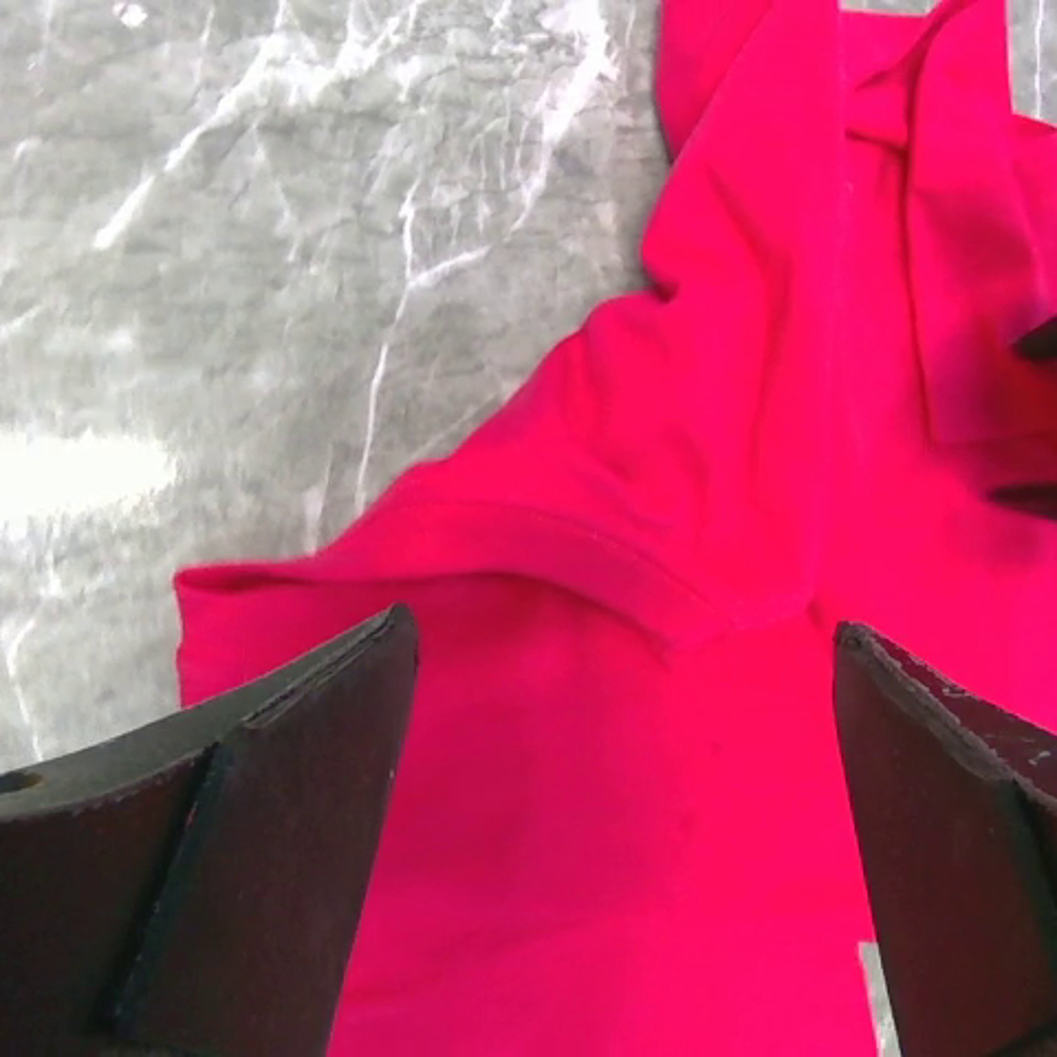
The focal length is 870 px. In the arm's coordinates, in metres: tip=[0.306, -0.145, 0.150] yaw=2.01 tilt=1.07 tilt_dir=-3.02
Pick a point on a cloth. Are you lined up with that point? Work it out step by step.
Cloth: at (745, 463)
Spot straight below the gripper: (422, 626)
Gap right in the image: about 0.094 m
Gap up in the image: about 0.055 m
Image right, in the arm's axes = (cos(yaw), sin(yaw)) = (cos(2.01), sin(2.01)) = (-0.425, 0.905)
Image up, in the arm's axes = (-sin(yaw), cos(yaw)) = (-0.905, -0.425)
Move = gap right * image right + gap up * image up = 0.094 * (-0.425, 0.905) + 0.055 * (-0.905, -0.425) = (-0.090, 0.062) m
Goal = tip + move = (0.306, -0.145) + (-0.090, 0.062) = (0.216, -0.083) m
Distance to move = sqrt((-0.090)^2 + 0.062^2) = 0.109 m
Lined up (within 0.02 m)? 0.109 >= 0.02, so no
